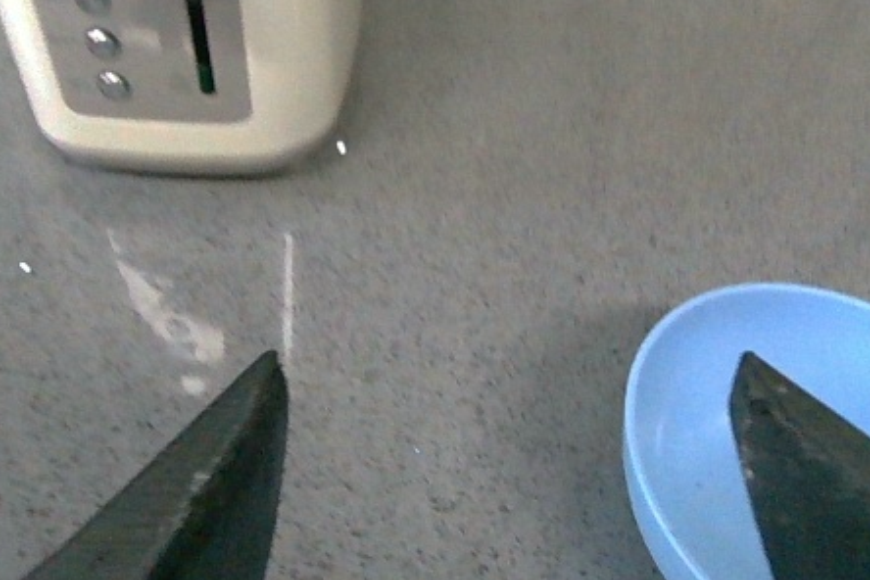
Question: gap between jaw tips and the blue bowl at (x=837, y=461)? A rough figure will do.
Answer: 40 millimeters

